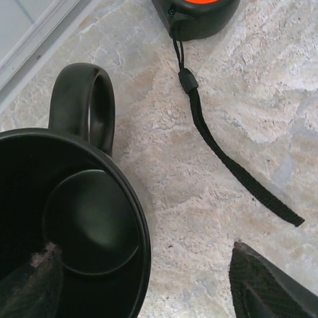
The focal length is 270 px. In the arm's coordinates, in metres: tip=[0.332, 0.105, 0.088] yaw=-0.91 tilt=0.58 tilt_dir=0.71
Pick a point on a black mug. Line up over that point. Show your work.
Black mug: at (27, 226)
Spot straight below the gripper: (146, 258)
Error right in the picture ~ -0.072 m
Error up in the picture ~ 0.004 m
Picture right, in the arm's axes = (cos(yaw), sin(yaw)) = (cos(-0.91), sin(-0.91)) = (0.614, -0.790)
Picture up, in the arm's axes = (-sin(yaw), cos(yaw)) = (0.790, 0.614)
Move = error right * picture right + error up * picture up = -0.072 * (0.614, -0.790) + 0.004 * (0.790, 0.614) = (-0.041, 0.059) m
Target = tip + move = (0.332, 0.105) + (-0.041, 0.059) = (0.291, 0.164) m
Distance to move = sqrt((-0.041)**2 + 0.059**2) = 0.072 m
Already lined up (within 0.02 m)? 0.072 >= 0.02, so no
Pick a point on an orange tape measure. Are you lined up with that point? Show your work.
Orange tape measure: at (195, 14)
Spot straight below the gripper: (146, 258)
Error right in the picture ~ 0.029 m
Error up in the picture ~ 0.130 m
Picture right, in the arm's axes = (cos(yaw), sin(yaw)) = (cos(-0.91), sin(-0.91)) = (0.614, -0.790)
Picture up, in the arm's axes = (-sin(yaw), cos(yaw)) = (0.790, 0.614)
Move = error right * picture right + error up * picture up = 0.029 * (0.614, -0.790) + 0.130 * (0.790, 0.614) = (0.121, 0.057) m
Target = tip + move = (0.332, 0.105) + (0.121, 0.057) = (0.453, 0.162) m
Distance to move = sqrt(0.121**2 + 0.057**2) = 0.134 m
Lined up (within 0.02 m)? 0.134 >= 0.02, so no
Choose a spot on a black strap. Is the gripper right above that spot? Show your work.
Black strap: at (233, 165)
Spot straight below the gripper: (146, 258)
Error right in the picture ~ 0.055 m
Error up in the picture ~ 0.041 m
Picture right, in the arm's axes = (cos(yaw), sin(yaw)) = (cos(-0.91), sin(-0.91)) = (0.614, -0.790)
Picture up, in the arm's axes = (-sin(yaw), cos(yaw)) = (0.790, 0.614)
Move = error right * picture right + error up * picture up = 0.055 * (0.614, -0.790) + 0.041 * (0.790, 0.614) = (0.066, -0.018) m
Target = tip + move = (0.332, 0.105) + (0.066, -0.018) = (0.398, 0.087) m
Distance to move = sqrt(0.066**2 + (-0.018)**2) = 0.068 m
Lined up (within 0.02 m)? 0.068 >= 0.02, so no
